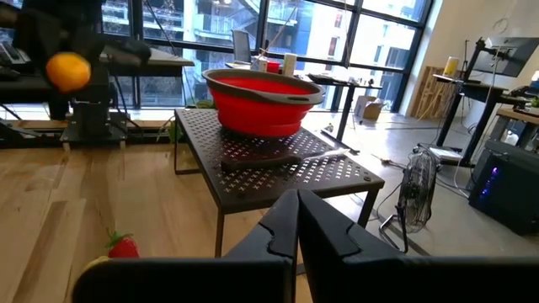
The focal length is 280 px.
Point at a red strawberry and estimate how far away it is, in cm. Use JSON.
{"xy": [122, 245], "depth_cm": 34.2}
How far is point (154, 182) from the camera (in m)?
0.524
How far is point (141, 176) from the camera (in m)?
0.535
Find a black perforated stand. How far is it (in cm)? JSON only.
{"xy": [248, 189], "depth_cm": 28.8}
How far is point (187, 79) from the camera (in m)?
3.442
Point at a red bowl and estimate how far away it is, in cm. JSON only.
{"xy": [264, 100], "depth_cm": 35.2}
